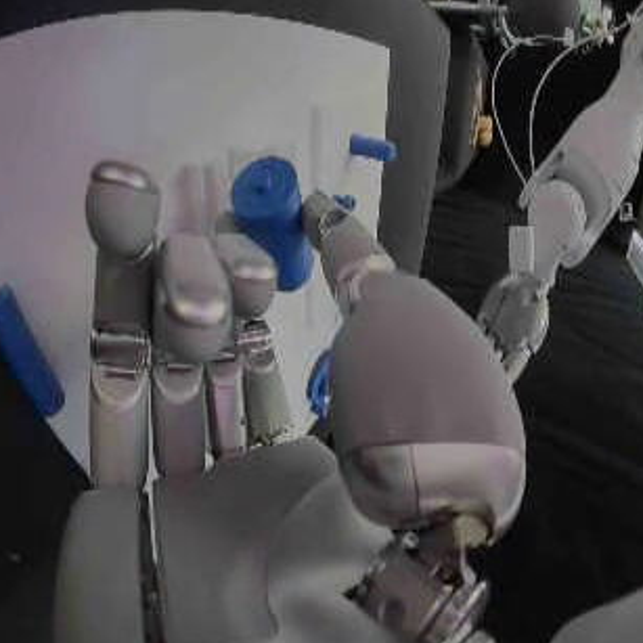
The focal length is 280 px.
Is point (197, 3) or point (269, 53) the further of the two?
point (269, 53)

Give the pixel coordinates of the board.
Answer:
(30, 153)

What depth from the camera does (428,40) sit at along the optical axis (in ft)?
1.204

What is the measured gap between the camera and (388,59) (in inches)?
10.59

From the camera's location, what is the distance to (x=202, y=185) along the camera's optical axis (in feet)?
0.449

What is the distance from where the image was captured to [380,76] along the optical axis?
263mm

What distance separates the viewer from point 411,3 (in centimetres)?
28.0

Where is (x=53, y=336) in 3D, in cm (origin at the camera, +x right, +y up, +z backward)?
(-12.3, -1.0, -9.2)

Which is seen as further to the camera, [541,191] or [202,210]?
[541,191]

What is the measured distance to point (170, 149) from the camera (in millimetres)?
114

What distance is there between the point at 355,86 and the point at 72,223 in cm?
24.8

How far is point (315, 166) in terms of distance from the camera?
0.214 meters

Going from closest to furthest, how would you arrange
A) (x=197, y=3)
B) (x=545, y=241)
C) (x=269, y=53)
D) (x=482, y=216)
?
(x=197, y=3)
(x=269, y=53)
(x=545, y=241)
(x=482, y=216)

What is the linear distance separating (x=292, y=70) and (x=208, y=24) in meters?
0.071

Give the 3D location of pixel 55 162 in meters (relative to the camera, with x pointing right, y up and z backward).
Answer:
(-0.107, 0.048, -0.071)

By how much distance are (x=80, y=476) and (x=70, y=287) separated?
0.098m

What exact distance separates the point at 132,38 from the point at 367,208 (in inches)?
11.46

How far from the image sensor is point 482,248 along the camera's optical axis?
175.4cm
